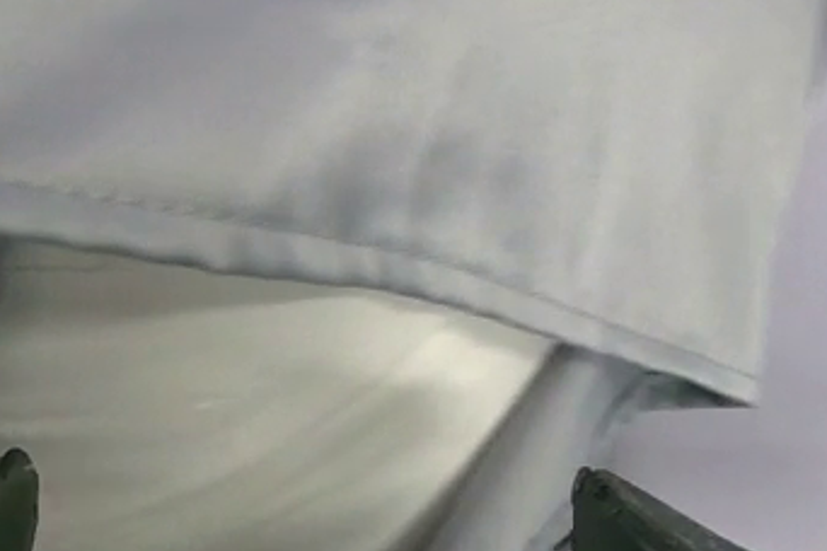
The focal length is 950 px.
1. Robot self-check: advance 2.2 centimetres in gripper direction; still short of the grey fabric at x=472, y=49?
Yes
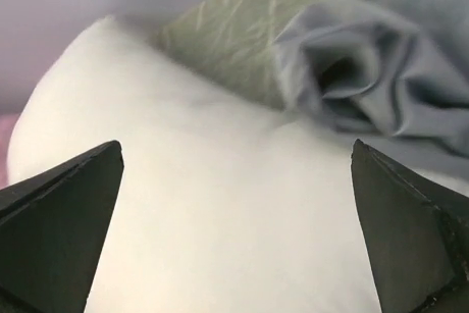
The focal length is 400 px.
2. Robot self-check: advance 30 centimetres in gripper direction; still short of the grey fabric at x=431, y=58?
No
